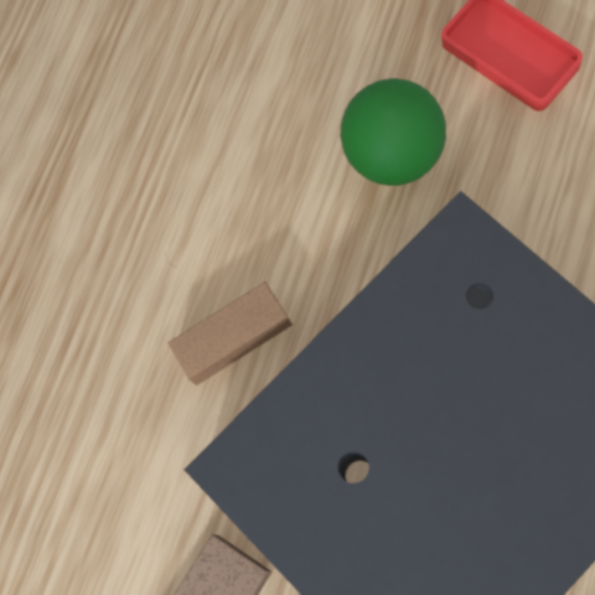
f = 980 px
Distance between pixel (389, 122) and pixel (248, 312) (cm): 12 centimeters
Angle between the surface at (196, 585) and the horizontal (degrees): 0°
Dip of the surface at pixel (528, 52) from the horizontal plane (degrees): 0°
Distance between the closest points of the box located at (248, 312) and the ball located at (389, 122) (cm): 8 centimeters
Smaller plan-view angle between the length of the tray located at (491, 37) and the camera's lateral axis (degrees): 41°
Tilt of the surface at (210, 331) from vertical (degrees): 90°
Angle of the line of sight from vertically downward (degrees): 18°
